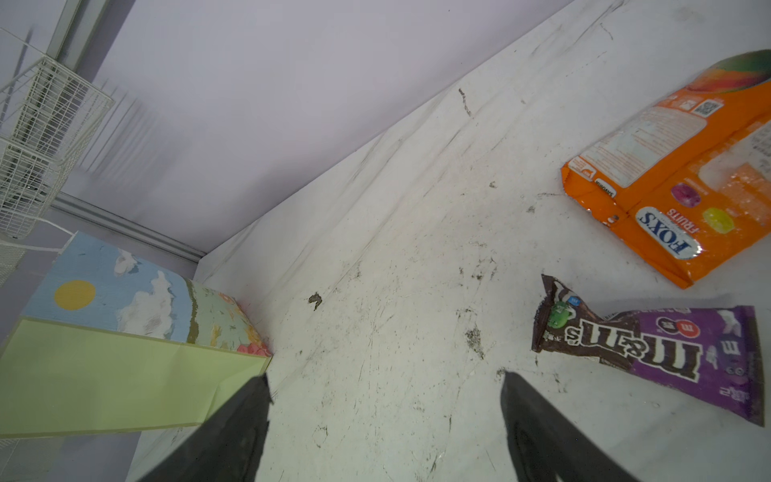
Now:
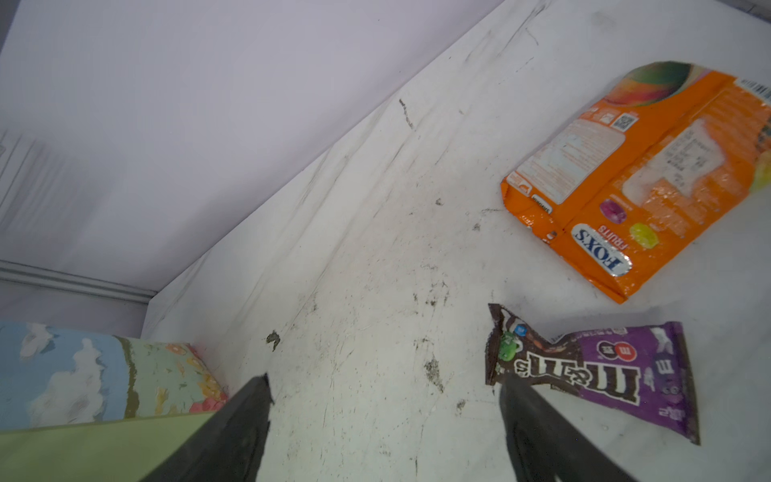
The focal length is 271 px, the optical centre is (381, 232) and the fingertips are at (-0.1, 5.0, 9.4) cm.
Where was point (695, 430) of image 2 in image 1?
[760, 412]
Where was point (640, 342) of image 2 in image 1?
[704, 322]
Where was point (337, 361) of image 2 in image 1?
[377, 324]
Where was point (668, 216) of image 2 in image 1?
[748, 202]
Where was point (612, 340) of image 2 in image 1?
[673, 317]
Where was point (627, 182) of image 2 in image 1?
[704, 166]
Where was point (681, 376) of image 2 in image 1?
[748, 359]
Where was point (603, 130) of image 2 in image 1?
[682, 116]
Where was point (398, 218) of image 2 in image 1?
[448, 198]
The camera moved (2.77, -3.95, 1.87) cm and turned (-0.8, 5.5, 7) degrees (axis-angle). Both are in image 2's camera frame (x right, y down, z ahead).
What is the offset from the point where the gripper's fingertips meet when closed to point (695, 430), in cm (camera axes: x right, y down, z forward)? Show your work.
In image 1: (760, 412)
Lens distortion: small
Without the rotation = (760, 412) rotated by (0.8, -5.5, -7) degrees = (705, 346)
Parallax in y = 346 - 430 = -84 px
Pixels from centre = 346 - 232 = 114 px
Depth = (focal length × move down - pixels from centre × move ahead) / parallax = (271 × (-3.95) - 114 × 1.87) / (-84) = (-1070.45 - 213.18) / (-84) = -1283.63 / (-84) = 15.3 cm
Right of the camera ≈ 17.8 cm
Down from the camera ≈ 10.6 cm
Offset = (right, down, depth) - fingertips = (17.8, 10.6, 15.3) - (-0.1, 5.0, 9.4) = (17.9, 5.6, 5.9) cm
Would the fingertips close on that exact spot? no
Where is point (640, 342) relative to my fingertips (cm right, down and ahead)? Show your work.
In image 1: (704, 322)
Lens distortion: small
Without the rotation = (704, 322) rotated by (0.8, -5.5, -7) degrees = (654, 275)
Parallax in y = 275 - 342 = -67 px
Pixels from centre = 275 - 232 = 43 px
Depth = (focal length × move down - pixels from centre × move ahead) / parallax = (271 × (-3.95) - 43 × 1.87) / (-67) = (-1070.45 - 80.41) / (-67) = -1150.86 / (-67) = 17.2 cm
Right of the camera ≈ 16.5 cm
Down from the camera ≈ 6.6 cm
Offset = (right, down, depth) - fingertips = (16.5, 6.6, 17.2) - (-0.1, 5.0, 9.4) = (16.6, 1.6, 7.8) cm
Would the fingertips close on that exact spot? no
